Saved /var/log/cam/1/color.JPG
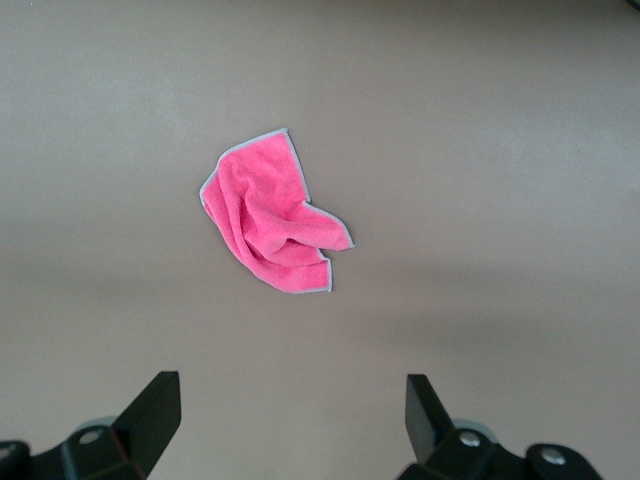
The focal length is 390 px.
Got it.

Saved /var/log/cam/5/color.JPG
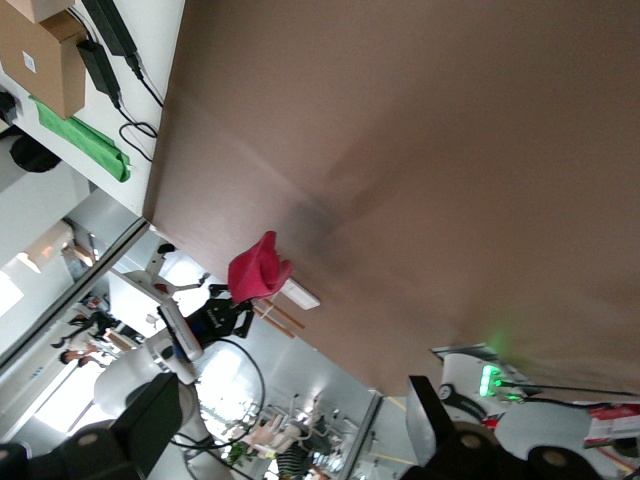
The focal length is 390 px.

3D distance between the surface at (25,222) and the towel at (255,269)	2797 mm
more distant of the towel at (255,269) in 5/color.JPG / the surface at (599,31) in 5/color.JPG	the towel at (255,269) in 5/color.JPG
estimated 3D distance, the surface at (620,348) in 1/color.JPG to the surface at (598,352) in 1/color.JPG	34 mm
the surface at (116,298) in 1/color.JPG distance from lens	578 mm
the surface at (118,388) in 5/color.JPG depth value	711 mm
